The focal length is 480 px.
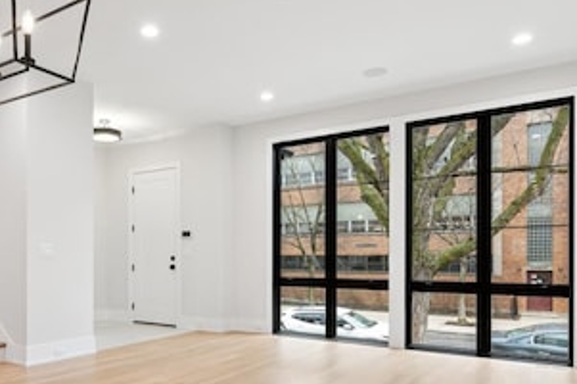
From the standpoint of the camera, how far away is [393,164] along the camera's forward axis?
6.55 m

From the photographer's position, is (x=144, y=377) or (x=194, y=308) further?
(x=194, y=308)

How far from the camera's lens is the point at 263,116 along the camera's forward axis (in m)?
7.34

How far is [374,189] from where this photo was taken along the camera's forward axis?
22.2 ft

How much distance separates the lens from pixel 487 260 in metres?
6.01

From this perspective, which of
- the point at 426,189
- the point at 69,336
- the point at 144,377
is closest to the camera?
the point at 144,377

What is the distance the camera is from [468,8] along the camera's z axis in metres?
4.61

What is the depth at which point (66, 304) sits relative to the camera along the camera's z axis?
16.2 ft

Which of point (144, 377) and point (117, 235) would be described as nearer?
point (144, 377)

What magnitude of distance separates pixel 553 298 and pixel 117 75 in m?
5.29

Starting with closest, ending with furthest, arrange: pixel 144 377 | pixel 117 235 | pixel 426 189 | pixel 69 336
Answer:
pixel 144 377 → pixel 69 336 → pixel 426 189 → pixel 117 235

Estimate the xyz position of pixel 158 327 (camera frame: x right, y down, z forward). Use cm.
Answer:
(-212, 219, 735)

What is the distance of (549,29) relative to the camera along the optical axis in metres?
5.15

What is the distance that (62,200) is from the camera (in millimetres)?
5028

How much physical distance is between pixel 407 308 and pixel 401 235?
0.90m

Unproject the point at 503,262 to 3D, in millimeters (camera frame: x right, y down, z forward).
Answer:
(2291, 844, 5984)

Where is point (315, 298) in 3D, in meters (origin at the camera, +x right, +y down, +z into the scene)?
(0.32, 1.54, 6.93)

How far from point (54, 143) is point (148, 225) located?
10.0 ft

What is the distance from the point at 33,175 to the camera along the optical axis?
15.4 feet

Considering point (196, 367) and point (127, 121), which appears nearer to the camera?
point (196, 367)

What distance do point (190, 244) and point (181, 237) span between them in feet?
0.72

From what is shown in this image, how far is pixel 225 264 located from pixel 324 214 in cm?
164

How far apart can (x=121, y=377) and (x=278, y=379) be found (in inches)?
57.4
